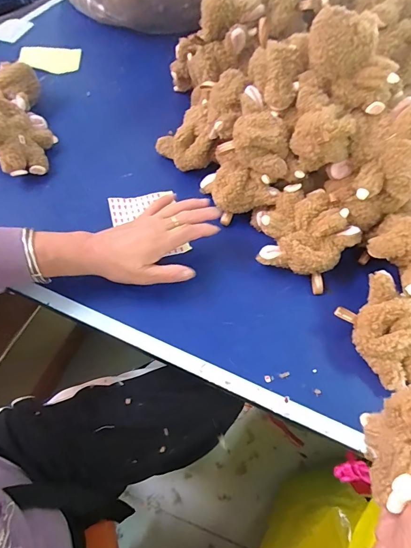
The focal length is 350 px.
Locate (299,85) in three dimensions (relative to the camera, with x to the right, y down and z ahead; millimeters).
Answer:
(118, -237, 455)

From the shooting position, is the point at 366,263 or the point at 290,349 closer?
the point at 290,349

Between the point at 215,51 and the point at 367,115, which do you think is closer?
the point at 367,115

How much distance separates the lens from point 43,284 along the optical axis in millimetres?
445

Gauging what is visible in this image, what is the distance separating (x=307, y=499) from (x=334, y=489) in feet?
0.196

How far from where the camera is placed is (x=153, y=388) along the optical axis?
0.479 m

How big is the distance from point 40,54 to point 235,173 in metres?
0.524

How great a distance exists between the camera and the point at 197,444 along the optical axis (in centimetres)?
50.1

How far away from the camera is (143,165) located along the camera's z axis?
0.592 meters

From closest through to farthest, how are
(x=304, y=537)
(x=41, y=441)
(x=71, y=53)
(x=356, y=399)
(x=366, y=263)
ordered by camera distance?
1. (x=356, y=399)
2. (x=41, y=441)
3. (x=366, y=263)
4. (x=304, y=537)
5. (x=71, y=53)

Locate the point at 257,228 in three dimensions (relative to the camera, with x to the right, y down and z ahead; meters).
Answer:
(0.078, -0.067, 0.532)

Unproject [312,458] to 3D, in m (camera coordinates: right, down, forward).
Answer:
(0.258, 0.445, 0.837)

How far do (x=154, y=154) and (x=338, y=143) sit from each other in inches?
12.06

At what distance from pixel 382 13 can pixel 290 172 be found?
225 millimetres

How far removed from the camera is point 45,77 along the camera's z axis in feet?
2.264

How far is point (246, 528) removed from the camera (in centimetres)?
76.2

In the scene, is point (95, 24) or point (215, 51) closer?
point (215, 51)

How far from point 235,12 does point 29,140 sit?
1.177 ft

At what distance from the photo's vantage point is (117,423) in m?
0.455

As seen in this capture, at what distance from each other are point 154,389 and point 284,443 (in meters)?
0.536

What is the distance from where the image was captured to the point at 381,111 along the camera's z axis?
1.421 feet

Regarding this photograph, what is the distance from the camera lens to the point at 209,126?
1.754 ft

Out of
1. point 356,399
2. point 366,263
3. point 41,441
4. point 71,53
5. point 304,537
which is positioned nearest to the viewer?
point 356,399
